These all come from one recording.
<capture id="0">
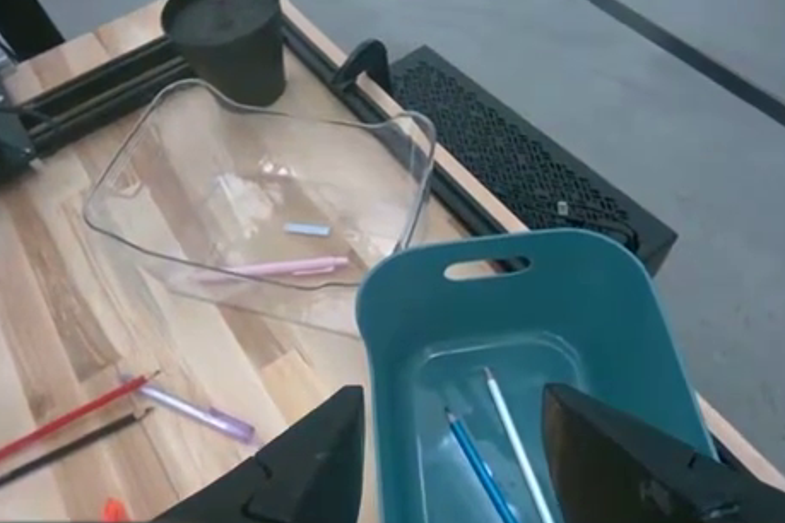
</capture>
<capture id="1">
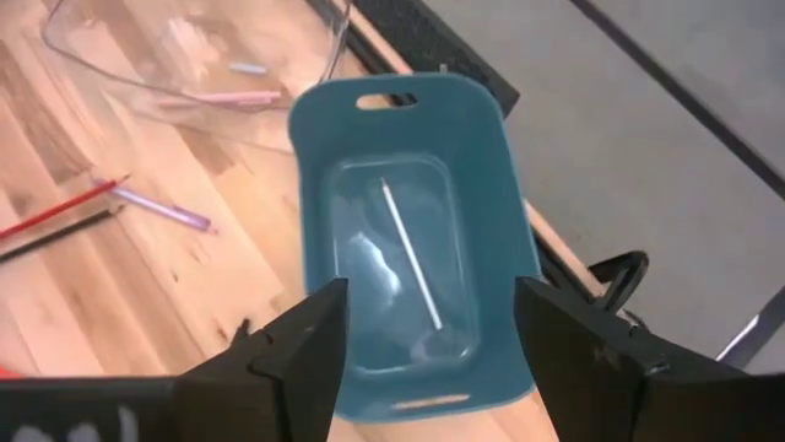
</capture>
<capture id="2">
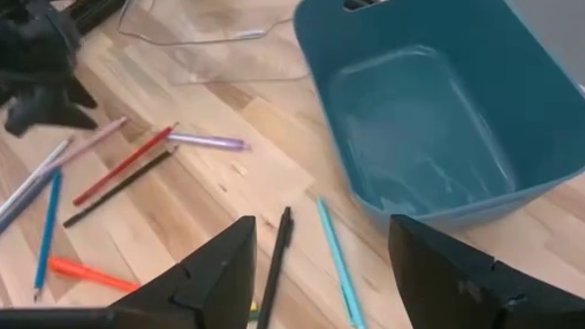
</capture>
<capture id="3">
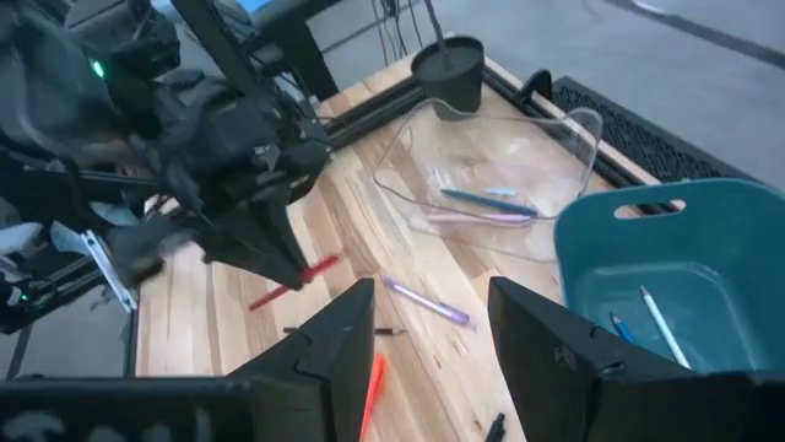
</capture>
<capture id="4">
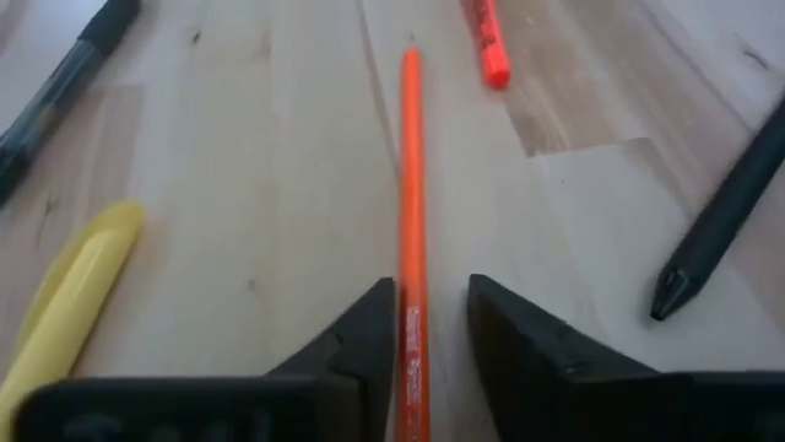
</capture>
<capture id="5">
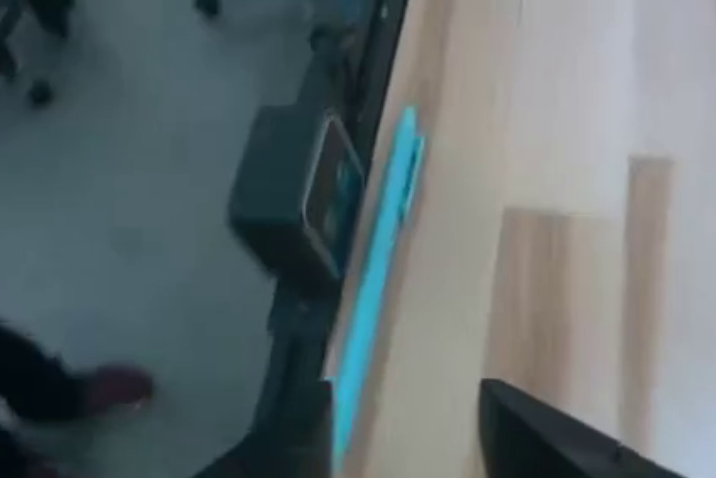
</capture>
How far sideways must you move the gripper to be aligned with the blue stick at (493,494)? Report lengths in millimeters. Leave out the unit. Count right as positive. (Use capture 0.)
56
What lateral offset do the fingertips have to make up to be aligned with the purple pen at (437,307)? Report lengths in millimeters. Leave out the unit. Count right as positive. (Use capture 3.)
43
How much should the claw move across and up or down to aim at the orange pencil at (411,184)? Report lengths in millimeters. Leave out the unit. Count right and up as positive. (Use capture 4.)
-5, 27
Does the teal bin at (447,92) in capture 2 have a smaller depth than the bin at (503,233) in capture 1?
no
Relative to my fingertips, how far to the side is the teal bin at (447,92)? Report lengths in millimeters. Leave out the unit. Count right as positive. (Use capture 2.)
176
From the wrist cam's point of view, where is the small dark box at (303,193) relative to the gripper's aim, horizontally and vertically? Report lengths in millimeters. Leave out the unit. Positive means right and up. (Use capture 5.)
-25, 30
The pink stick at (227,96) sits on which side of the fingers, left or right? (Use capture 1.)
left
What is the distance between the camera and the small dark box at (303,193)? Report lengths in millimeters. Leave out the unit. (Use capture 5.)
160
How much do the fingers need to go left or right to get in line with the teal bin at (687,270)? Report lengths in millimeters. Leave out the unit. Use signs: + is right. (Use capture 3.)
303
